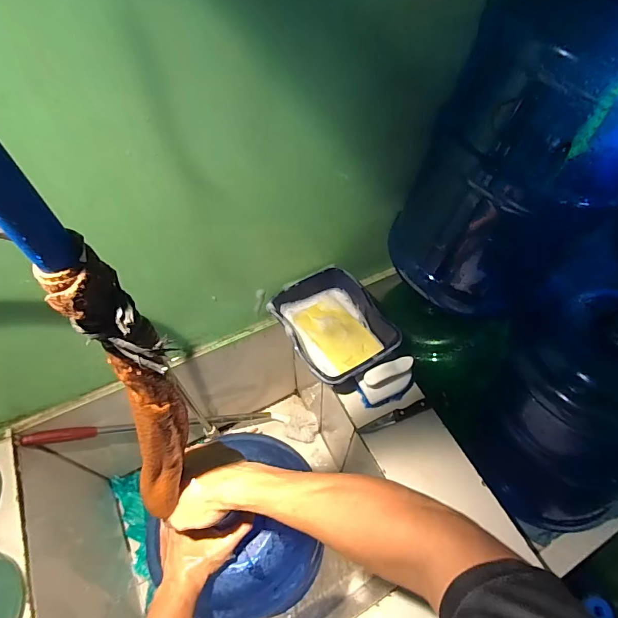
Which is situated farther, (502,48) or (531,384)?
(531,384)

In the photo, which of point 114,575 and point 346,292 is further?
point 114,575

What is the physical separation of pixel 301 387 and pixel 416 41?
0.796 meters

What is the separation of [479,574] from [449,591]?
0.025m

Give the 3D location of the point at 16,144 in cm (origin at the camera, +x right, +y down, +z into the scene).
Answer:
(-24.7, -13.9, 35.5)

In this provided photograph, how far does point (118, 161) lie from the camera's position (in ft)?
1.371

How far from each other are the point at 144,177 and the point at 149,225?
65mm

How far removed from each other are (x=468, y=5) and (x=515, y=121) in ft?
0.513

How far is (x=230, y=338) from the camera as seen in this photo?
742mm

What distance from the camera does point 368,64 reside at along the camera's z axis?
486 mm

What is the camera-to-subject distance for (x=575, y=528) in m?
0.631

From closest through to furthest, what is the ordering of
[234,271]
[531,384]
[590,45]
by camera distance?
[590,45] → [531,384] → [234,271]

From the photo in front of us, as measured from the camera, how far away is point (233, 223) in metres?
0.556

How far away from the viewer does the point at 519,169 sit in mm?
459

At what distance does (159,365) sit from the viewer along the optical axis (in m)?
0.246

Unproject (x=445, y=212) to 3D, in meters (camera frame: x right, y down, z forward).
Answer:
(0.203, -0.142, 0.569)

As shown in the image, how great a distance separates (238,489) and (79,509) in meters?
0.606

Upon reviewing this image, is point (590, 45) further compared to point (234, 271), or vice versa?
point (234, 271)

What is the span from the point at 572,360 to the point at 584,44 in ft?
1.173

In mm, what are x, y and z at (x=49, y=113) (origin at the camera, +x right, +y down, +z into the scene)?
(-224, -169, 361)

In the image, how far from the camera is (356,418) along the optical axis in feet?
2.123

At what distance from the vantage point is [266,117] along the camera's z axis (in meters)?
0.483

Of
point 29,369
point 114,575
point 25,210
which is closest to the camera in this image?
point 25,210
